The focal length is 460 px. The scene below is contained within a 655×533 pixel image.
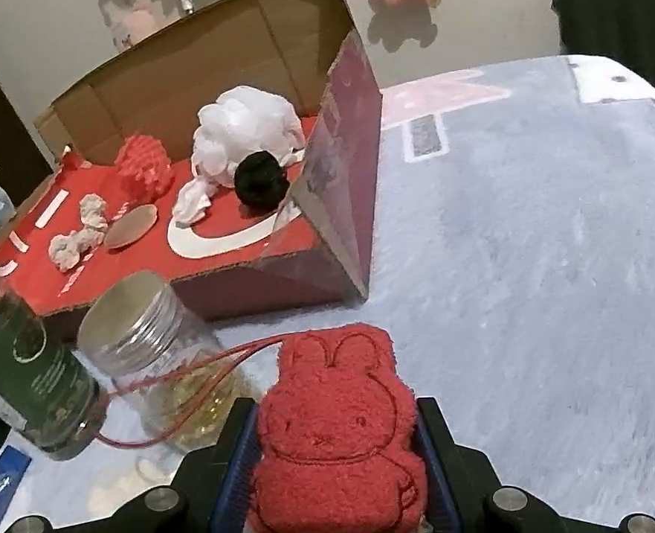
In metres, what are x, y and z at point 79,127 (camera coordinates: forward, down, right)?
(0.461, -0.165, -0.287)

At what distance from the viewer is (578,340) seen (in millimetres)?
158

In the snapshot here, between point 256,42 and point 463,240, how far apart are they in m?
0.281

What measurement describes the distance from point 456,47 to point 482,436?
4.091ft

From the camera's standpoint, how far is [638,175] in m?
0.212

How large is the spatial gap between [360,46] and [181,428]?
1.034 feet

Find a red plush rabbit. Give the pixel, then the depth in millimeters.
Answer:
(340, 452), 91 millimeters

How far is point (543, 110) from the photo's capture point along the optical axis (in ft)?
0.971

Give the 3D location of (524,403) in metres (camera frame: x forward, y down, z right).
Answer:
(0.149, 0.048, 0.071)

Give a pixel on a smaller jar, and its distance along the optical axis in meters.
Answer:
[154, 341], 0.143 meters

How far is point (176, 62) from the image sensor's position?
15.89 inches

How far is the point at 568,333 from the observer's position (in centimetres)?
16.3

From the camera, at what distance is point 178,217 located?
0.337 metres

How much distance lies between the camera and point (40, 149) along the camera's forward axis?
1497 mm

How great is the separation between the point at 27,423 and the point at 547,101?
1.304 ft

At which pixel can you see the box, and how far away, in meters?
(347,207), 0.221 meters

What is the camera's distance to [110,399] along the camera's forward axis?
234 millimetres

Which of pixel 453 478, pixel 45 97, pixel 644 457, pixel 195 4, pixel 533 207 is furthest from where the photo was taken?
pixel 45 97

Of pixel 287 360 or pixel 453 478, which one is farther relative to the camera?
pixel 287 360

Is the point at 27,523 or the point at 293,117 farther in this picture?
the point at 293,117
